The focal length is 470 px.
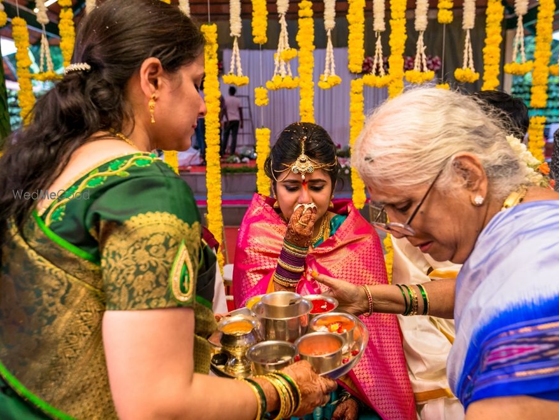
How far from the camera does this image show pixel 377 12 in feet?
11.5

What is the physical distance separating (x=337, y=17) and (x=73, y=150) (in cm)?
949

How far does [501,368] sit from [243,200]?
7355 mm

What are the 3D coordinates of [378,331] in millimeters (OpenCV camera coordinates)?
(488, 600, 2335)

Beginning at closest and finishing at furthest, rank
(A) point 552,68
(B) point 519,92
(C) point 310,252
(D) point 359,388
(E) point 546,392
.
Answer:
(E) point 546,392
(D) point 359,388
(C) point 310,252
(A) point 552,68
(B) point 519,92

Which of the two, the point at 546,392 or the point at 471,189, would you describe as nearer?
the point at 546,392

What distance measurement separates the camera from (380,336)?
2.33m

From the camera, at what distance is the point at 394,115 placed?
1172 millimetres

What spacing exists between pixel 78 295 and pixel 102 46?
0.59 metres

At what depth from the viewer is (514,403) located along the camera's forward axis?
0.93 metres

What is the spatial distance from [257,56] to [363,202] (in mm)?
9587

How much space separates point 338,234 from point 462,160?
1.49 m

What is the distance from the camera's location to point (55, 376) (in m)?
1.01

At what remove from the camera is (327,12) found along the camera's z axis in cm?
355

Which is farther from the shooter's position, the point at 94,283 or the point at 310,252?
the point at 310,252

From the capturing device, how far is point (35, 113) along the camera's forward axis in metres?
1.16

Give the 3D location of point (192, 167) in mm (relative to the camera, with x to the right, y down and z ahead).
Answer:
(-1885, -922, 10169)

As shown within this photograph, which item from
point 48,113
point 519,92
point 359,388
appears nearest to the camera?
point 48,113

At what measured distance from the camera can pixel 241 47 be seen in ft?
34.8

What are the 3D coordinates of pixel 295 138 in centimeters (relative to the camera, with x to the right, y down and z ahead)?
(9, -38, 252)

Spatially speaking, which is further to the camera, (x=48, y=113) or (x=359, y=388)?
(x=359, y=388)

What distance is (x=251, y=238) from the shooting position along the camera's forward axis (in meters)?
2.63

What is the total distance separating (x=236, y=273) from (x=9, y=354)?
63.6 inches
